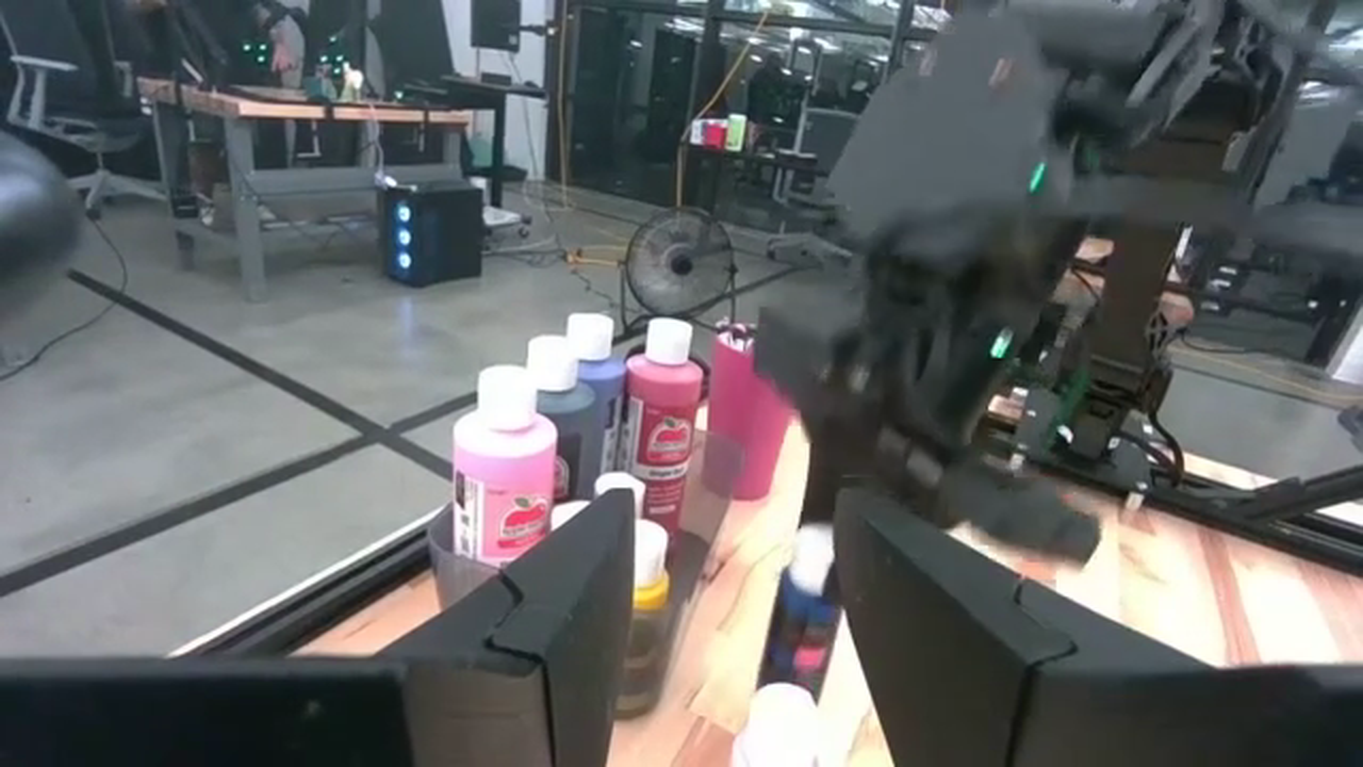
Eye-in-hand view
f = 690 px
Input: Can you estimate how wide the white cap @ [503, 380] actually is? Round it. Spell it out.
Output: three centimetres
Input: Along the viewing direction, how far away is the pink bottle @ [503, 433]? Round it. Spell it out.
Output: thirty-two centimetres
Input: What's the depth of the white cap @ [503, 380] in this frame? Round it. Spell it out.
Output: thirty-three centimetres
